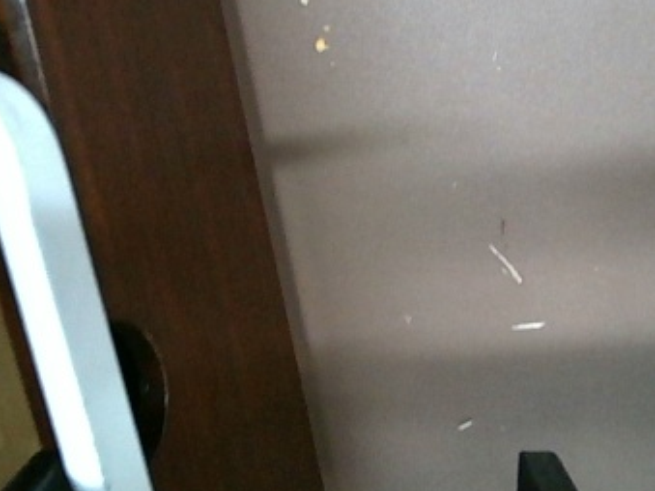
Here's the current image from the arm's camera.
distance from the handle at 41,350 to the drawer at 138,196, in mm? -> 76 mm
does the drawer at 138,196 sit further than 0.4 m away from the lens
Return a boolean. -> False
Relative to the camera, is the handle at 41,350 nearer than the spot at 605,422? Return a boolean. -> True
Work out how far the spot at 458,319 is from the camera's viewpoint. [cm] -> 27.4 cm
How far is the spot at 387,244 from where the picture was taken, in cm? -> 27.5 cm
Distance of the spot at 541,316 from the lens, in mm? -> 263 mm
